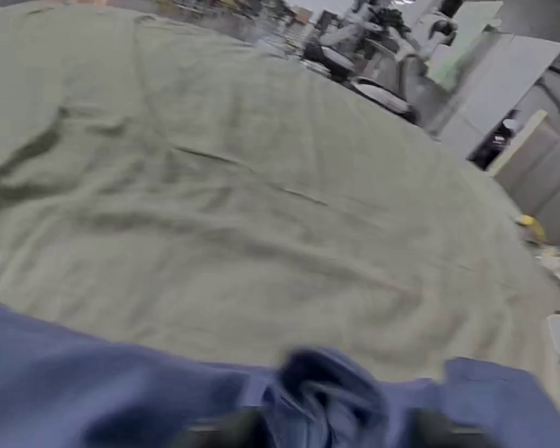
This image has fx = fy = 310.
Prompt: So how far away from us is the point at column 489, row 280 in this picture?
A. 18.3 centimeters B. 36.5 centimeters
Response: B

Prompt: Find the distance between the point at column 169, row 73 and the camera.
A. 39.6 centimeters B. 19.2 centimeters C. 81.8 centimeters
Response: A

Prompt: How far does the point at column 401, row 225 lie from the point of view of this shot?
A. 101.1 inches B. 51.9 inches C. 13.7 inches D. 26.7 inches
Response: C

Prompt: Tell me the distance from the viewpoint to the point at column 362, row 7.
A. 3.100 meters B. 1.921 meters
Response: A

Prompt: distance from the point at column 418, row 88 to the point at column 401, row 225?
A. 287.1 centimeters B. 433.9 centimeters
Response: A

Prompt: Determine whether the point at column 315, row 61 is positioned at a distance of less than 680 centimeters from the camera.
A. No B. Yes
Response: B

